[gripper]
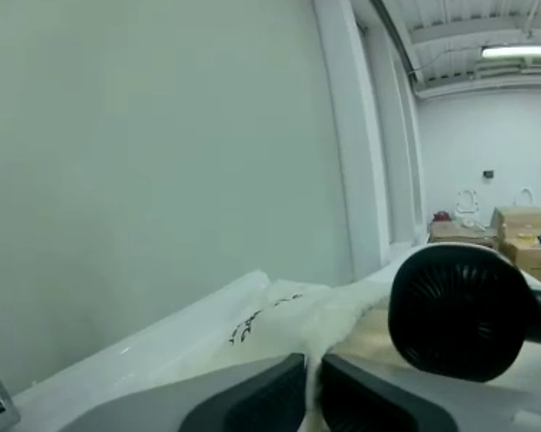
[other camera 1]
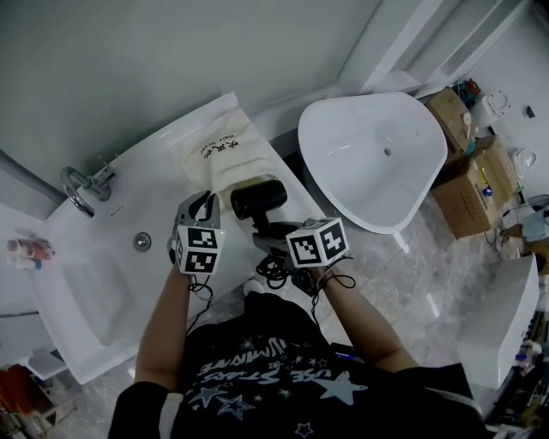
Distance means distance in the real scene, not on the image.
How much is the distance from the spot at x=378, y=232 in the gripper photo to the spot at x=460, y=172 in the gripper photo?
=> 313.9 cm
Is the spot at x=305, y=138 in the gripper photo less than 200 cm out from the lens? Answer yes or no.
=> yes
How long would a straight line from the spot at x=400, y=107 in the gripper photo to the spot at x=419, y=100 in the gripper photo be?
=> 212.7 cm
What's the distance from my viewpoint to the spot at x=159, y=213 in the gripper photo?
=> 45.1 cm
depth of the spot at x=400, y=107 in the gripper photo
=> 170.2 cm
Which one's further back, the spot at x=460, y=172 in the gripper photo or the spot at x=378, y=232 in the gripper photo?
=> the spot at x=460, y=172 in the gripper photo
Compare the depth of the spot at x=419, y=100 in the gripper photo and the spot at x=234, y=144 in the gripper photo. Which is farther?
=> the spot at x=419, y=100 in the gripper photo
